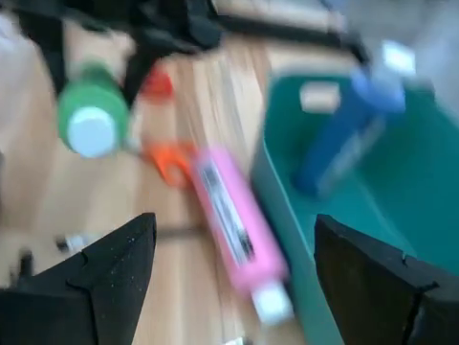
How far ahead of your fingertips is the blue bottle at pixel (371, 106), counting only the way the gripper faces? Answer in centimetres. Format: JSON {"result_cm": 16.5}
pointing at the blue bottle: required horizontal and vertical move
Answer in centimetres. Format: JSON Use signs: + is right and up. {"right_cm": 13.0, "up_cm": 1.7}
